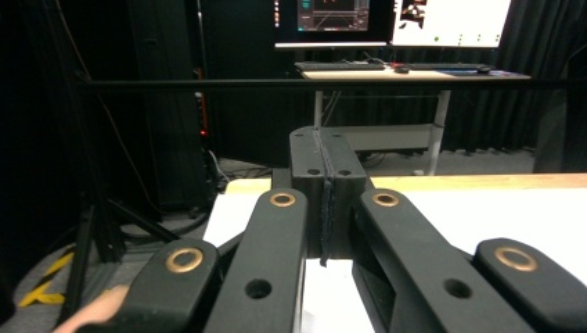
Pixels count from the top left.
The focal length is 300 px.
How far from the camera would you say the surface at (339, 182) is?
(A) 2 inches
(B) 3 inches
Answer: B
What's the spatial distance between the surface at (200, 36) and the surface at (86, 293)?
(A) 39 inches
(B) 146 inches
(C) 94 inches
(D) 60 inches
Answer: D
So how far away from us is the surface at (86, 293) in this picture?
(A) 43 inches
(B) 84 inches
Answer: A
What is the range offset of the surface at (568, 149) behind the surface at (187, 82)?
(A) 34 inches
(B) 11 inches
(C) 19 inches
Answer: B
